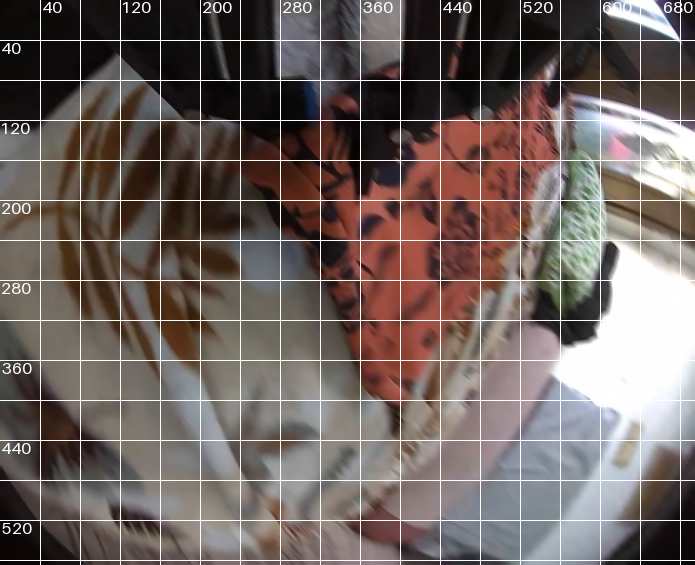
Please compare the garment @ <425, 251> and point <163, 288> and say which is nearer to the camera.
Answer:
Point <163, 288>.
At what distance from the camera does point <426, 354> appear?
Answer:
0.237 m.
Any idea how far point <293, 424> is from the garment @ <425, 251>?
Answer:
0.167 m.
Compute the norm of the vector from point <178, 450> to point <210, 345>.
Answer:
0.095 m.
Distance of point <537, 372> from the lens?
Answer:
0.519 m.
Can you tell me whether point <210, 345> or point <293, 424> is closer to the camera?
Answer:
Point <210, 345>.
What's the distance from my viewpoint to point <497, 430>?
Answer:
0.467 m.
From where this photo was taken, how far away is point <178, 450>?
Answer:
0.119 m.
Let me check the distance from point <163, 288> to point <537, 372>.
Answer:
0.782 m.
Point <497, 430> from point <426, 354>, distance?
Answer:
0.495 m.
